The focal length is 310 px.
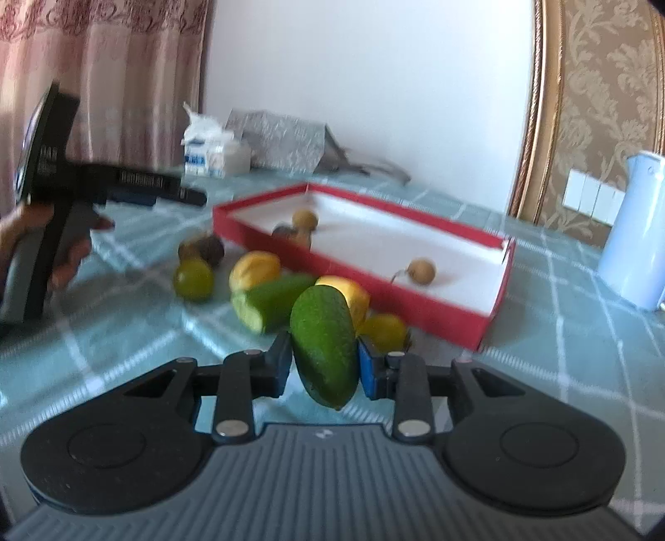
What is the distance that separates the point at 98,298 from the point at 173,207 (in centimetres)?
24.5

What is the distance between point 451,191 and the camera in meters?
0.793

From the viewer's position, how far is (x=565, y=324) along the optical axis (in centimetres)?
24.8

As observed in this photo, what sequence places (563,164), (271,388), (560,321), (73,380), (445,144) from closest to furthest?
(271,388), (73,380), (560,321), (563,164), (445,144)

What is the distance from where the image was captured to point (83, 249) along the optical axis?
21.0 cm

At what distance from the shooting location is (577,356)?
20.4 cm

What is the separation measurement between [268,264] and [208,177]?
1.510 feet

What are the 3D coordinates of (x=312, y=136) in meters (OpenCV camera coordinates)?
(-0.022, -0.273, 0.634)

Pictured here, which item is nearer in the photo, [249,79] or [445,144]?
[445,144]

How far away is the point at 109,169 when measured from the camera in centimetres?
18.8

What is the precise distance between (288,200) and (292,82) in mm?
711

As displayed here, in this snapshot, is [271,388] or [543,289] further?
[543,289]

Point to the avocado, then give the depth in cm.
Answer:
[323, 345], 12.4 cm

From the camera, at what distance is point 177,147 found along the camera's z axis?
1167mm

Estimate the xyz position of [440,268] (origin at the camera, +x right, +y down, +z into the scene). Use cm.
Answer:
(13.0, 0.6, 32.4)

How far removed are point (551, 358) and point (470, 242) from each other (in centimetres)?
18.9

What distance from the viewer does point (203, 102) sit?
118.2 cm

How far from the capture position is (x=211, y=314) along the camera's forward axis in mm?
231
